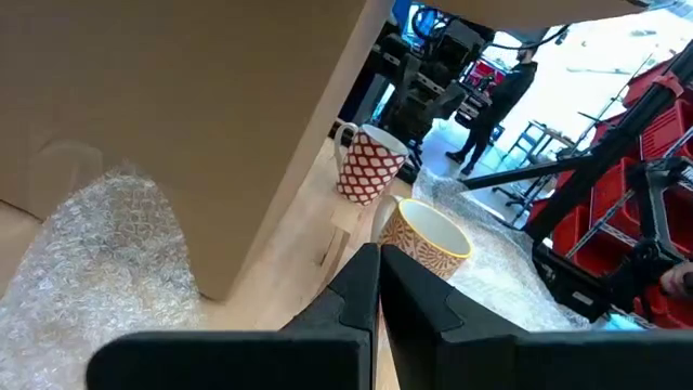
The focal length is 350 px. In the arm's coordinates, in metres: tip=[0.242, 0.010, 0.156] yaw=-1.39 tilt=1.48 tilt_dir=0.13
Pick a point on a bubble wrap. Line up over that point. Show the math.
Bubble wrap: pixel (102, 286)
Going straight down, the gripper lands: below the image
Gap right in the image ≈ -0.099 m
Gap up in the image ≈ 0.060 m
Image right, in the arm's axes = (cos(yaw), sin(yaw)) = (cos(-1.39), sin(-1.39)) = (0.180, -0.984)
Image up, in the arm's axes = (-sin(yaw), cos(yaw)) = (0.984, 0.180)
Move = gap right · image right + gap up · image up = -0.099 · (0.180, -0.984) + 0.060 · (0.984, 0.180) = (0.041, 0.108) m
New position = tip + move = (0.242, 0.010) + (0.041, 0.108) = (0.283, 0.118) m
Distance to move = √(0.041² + 0.108²) = 0.116 m
Already lined up (within 0.02 m)? 0.116 ≥ 0.02, so no
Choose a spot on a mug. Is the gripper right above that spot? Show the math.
Mug: pixel (369, 166)
Going straight down, the gripper lands: below the image
Gap right in the image ≈ 0.071 m
Gap up in the image ≈ 0.381 m
Image right, in the arm's axes = (cos(yaw), sin(yaw)) = (cos(-1.39), sin(-1.39)) = (0.180, -0.984)
Image up, in the arm's axes = (-sin(yaw), cos(yaw)) = (0.984, 0.180)
Move = gap right · image right + gap up · image up = 0.071 · (0.180, -0.984) + 0.381 · (0.984, 0.180) = (0.388, -0.001) m
New position = tip + move = (0.242, 0.010) + (0.388, -0.001) = (0.630, 0.009) m
Distance to move = √(0.388² + (-0.001)²) = 0.388 m
Lined up (within 0.02 m)? 0.388 ≥ 0.02, so no
